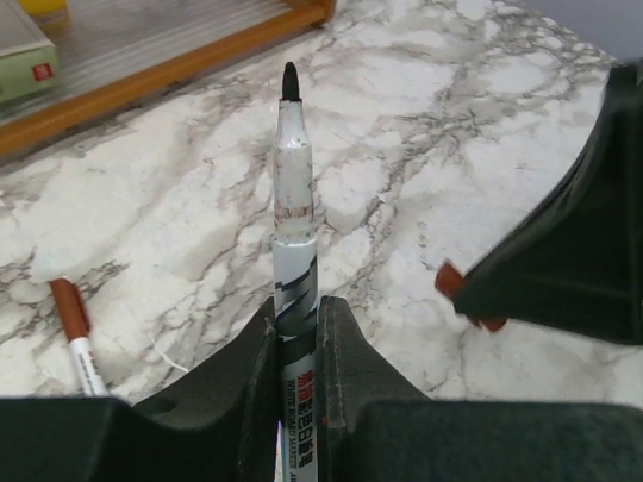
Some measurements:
Tell me how much more distant pixel 380,132 is than pixel 67,118.
=> roughly 7.2 centimeters
closer one? pixel 51,124 / pixel 398,155
=> pixel 51,124
In this image, which is closer: pixel 130,80 or pixel 472,361?
=> pixel 472,361
What's the z-distance of pixel 447,330 from the camera?
=> roughly 33.5 centimeters
how far apart pixel 67,118 and pixel 472,361
=> roughly 32.1 centimeters
